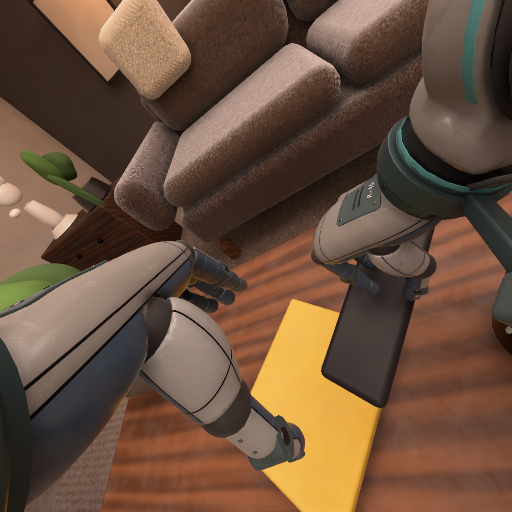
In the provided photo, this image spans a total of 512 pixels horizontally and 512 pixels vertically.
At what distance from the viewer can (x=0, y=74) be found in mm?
2599

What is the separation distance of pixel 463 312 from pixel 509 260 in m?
0.391

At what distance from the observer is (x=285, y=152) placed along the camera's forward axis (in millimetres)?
1068

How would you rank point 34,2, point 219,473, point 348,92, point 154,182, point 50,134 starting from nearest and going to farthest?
1. point 219,473
2. point 348,92
3. point 154,182
4. point 34,2
5. point 50,134

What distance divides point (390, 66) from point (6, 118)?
3.975 m

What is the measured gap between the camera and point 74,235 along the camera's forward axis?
1.831 m

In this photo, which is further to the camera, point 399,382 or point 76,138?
point 76,138

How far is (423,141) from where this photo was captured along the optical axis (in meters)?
0.105

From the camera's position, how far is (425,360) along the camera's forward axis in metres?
0.366

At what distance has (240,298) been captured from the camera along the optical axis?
664 millimetres

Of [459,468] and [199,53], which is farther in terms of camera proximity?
[199,53]

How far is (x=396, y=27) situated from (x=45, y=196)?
3501 millimetres

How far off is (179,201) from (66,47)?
283.8 cm

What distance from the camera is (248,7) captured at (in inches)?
46.83

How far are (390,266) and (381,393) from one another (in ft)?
0.441

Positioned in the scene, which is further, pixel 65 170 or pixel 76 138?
pixel 76 138

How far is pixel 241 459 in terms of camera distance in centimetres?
43.7

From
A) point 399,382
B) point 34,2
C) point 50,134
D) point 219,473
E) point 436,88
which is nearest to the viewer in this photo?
point 436,88

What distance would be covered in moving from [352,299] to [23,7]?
3.963 metres

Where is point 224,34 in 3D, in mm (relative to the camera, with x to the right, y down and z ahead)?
(-171, -1204, 1256)

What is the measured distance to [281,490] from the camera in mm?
357

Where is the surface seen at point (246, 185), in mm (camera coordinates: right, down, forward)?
(-48, -353, 1158)

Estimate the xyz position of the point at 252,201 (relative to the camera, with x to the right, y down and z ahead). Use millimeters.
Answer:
(-19, -289, 1224)
